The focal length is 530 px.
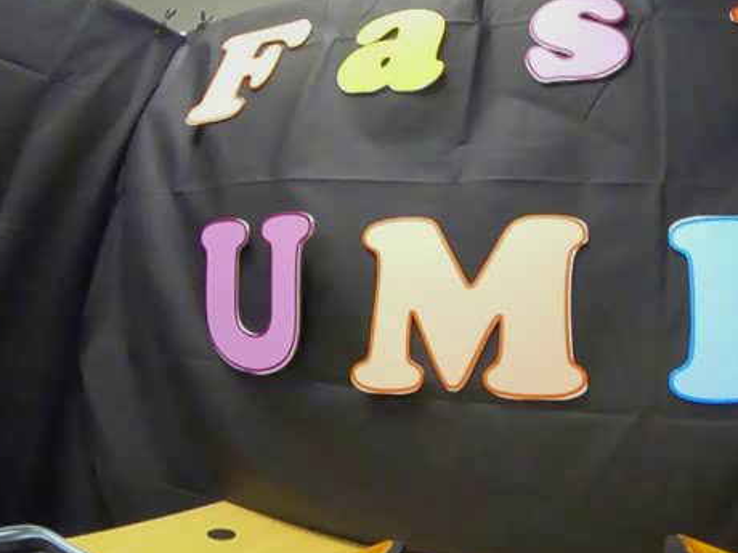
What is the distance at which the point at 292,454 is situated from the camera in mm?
868

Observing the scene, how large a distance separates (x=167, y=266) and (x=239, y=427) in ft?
1.365

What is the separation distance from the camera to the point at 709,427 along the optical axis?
22.49 inches

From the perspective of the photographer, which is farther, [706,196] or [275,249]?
[275,249]

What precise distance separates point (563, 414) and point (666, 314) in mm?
226

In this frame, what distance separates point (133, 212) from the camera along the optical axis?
1.172 m

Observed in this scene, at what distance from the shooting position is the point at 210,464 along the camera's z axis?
95.0 centimetres

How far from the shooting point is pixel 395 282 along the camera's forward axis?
2.706ft

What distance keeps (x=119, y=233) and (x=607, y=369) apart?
1.146m

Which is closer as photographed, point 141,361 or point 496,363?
point 496,363

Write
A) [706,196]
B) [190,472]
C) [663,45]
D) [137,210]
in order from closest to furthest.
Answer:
1. [706,196]
2. [663,45]
3. [190,472]
4. [137,210]

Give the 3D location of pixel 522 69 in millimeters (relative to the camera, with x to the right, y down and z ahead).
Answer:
(246, -429, 828)

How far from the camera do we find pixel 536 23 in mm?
838

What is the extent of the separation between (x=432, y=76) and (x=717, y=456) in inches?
34.93

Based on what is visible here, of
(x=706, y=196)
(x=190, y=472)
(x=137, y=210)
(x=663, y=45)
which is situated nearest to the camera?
(x=706, y=196)

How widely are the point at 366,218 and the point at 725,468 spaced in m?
0.730

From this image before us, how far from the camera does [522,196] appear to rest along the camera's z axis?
77.2 centimetres

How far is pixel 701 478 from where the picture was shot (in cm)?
56.2

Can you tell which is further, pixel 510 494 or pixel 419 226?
pixel 419 226

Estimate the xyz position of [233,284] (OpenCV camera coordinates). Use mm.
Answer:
(-261, 13, 953)

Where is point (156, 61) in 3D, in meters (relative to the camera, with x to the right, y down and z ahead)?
(-0.682, -0.697, 1.295)

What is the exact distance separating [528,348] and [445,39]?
69.0cm

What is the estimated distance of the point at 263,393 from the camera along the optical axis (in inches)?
35.56
